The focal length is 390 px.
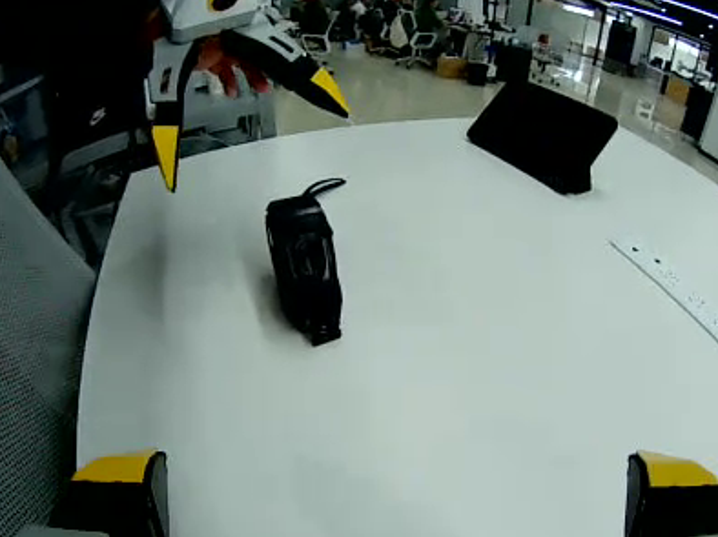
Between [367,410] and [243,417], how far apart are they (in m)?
0.09

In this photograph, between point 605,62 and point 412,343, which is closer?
point 412,343

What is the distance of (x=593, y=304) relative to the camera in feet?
1.04

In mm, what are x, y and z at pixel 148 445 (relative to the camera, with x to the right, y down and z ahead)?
(-147, 120, 218)

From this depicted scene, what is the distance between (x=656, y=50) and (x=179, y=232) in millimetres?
7061

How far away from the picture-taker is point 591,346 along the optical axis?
0.28 m

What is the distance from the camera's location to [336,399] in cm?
25.3

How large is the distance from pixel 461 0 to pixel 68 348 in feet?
21.79

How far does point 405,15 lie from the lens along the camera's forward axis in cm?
441.9

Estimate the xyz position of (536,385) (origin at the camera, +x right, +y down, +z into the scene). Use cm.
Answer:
(13.0, 8.6, 25.6)

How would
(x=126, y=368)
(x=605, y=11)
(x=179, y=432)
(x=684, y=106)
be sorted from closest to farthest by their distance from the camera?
(x=179, y=432)
(x=126, y=368)
(x=684, y=106)
(x=605, y=11)

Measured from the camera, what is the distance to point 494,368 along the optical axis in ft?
0.88

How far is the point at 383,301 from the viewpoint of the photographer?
0.33 m

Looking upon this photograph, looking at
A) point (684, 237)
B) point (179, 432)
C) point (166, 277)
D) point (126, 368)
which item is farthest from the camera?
point (684, 237)

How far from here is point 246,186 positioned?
0.49 metres

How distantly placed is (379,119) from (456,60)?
82.40 inches

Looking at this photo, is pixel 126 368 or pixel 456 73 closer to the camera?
pixel 126 368

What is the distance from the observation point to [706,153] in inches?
133.66

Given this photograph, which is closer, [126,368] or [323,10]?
[126,368]

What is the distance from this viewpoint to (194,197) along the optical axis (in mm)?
478

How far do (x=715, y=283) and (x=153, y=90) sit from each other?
638 millimetres

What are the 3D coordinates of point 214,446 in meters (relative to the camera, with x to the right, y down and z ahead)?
(-0.097, 0.116, 0.222)

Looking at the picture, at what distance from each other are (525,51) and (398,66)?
172.1 cm
